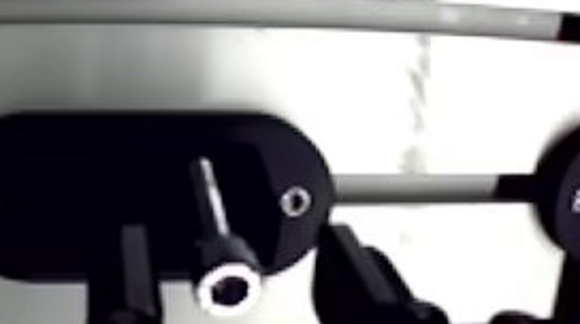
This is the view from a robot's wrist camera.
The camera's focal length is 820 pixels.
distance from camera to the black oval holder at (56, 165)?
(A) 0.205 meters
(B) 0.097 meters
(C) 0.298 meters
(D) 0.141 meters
(A)

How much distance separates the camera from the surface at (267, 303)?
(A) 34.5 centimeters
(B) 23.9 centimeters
(B)

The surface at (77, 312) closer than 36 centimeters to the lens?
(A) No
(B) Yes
(B)

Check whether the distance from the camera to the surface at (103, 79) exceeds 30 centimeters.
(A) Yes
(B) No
(B)

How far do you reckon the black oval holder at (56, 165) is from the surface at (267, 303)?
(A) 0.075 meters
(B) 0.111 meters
(A)

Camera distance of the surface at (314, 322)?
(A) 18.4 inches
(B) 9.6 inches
(B)

